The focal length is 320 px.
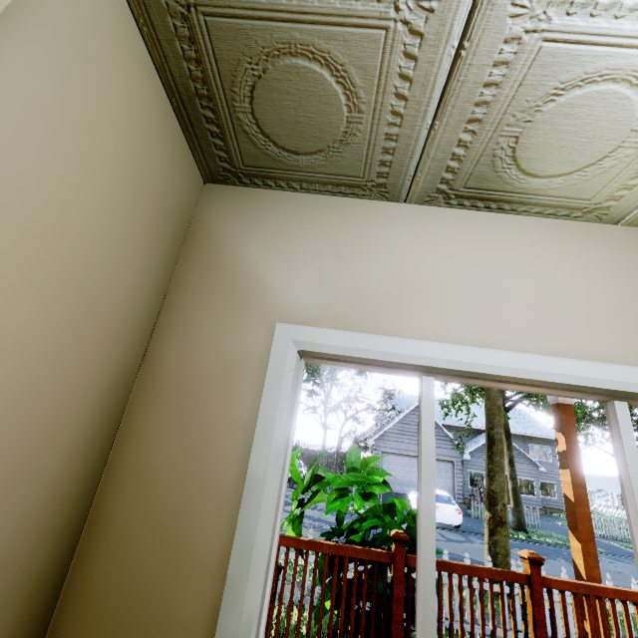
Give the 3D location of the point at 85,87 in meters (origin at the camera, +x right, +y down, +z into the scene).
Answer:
(-0.62, -0.62, 0.85)

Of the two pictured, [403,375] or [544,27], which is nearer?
[544,27]

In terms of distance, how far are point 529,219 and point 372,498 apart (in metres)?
4.64

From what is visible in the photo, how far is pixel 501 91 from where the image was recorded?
1046 mm

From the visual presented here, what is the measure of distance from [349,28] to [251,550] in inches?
64.0

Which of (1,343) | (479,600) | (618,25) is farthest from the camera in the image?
(479,600)

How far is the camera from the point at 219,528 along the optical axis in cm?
104

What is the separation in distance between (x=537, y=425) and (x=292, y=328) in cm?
3880

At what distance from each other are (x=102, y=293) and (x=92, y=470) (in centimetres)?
58

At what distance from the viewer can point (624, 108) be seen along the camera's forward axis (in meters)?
1.04

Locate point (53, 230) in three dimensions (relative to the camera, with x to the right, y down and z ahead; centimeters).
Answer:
(-67, -22, 81)

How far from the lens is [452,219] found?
4.98ft

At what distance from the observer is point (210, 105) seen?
122cm

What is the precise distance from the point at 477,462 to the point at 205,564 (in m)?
30.9

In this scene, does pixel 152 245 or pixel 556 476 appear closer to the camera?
pixel 152 245

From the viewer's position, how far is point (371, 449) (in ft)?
76.6

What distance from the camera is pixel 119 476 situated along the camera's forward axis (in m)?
1.10

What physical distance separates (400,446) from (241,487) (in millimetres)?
23557

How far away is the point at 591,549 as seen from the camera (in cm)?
338

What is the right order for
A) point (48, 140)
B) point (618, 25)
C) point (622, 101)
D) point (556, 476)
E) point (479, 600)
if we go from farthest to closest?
point (556, 476)
point (479, 600)
point (622, 101)
point (618, 25)
point (48, 140)

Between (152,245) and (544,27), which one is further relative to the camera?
(152,245)

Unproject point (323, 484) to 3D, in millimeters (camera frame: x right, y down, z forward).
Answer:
(52, 1937, 3723)

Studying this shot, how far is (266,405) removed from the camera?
1181mm
